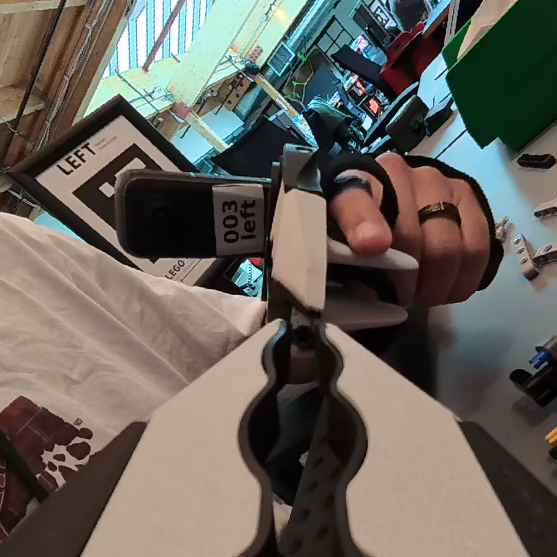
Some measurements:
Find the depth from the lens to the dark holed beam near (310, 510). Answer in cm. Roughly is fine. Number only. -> 27
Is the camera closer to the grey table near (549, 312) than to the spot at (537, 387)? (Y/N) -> N
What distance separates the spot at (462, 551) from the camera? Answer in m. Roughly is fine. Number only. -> 0.06
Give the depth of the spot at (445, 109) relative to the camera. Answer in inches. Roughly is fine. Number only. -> 35
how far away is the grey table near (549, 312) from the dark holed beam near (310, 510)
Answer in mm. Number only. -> 178
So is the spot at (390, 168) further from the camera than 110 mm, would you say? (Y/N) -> Y
